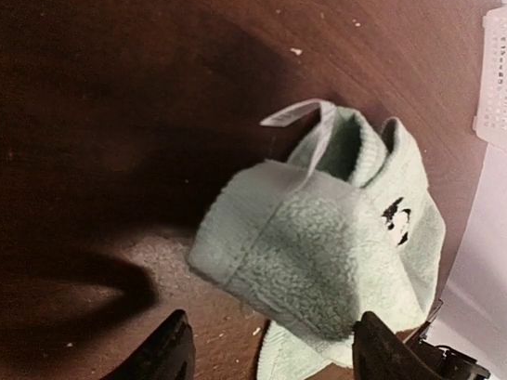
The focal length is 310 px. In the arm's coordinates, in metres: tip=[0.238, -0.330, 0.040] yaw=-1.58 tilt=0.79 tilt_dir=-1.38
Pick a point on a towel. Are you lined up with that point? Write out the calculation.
Towel: at (325, 236)
Spot straight below the gripper: (274, 328)
Gap right in the picture ≈ 0.015 m
Gap up in the picture ≈ 0.032 m
Picture right, in the arm's axes = (cos(yaw), sin(yaw)) = (cos(-1.58), sin(-1.58)) = (-0.009, -1.000)
Picture up, in the arm's axes = (-sin(yaw), cos(yaw)) = (1.000, -0.009)
Move = gap right · picture right + gap up · picture up = 0.015 · (-0.009, -1.000) + 0.032 · (1.000, -0.009) = (0.032, -0.015) m
New position = tip + move = (0.238, -0.330) + (0.032, -0.015) = (0.270, -0.345) m
Length of the move = √(0.032² + (-0.015)²) = 0.035 m
Lined up (within 0.02 m)? 0.035 ≥ 0.02, so no
